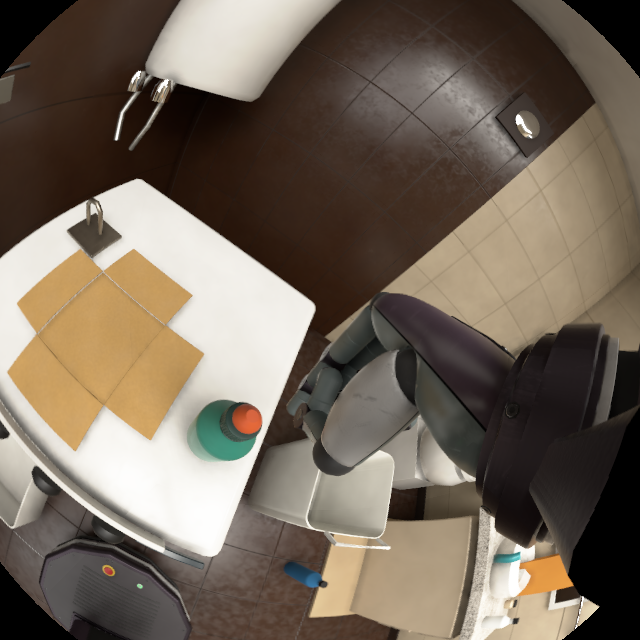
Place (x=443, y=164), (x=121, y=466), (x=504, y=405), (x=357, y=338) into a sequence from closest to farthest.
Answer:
(x=504, y=405)
(x=357, y=338)
(x=121, y=466)
(x=443, y=164)

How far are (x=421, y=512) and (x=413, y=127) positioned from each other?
2514mm

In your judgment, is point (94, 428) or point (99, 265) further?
point (99, 265)

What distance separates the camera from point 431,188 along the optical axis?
3.317ft

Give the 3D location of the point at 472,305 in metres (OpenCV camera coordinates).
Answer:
(1.004, -0.095, 1.373)

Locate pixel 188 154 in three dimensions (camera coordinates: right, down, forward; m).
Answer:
(-0.836, -1.052, 1.124)

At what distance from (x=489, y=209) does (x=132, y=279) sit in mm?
1491

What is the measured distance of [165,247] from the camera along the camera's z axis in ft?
1.48

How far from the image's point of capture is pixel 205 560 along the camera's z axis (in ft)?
2.02

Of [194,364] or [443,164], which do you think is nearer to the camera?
[194,364]

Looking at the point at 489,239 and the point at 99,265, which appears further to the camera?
the point at 489,239

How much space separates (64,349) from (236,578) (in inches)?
48.98

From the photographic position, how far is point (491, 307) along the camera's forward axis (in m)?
1.34

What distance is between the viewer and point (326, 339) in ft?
6.19

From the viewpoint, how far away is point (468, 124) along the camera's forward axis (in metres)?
0.73

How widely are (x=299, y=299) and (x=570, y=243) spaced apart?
1.68 metres

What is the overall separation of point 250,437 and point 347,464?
14.4 centimetres

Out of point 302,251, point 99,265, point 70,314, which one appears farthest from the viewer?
point 302,251

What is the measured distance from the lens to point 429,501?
1.40 m

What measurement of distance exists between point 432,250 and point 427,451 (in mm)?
1192

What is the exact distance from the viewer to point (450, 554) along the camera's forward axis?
643mm

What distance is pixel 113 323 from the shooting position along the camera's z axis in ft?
1.00

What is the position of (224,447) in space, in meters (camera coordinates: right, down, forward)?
(-0.102, 0.136, 0.219)
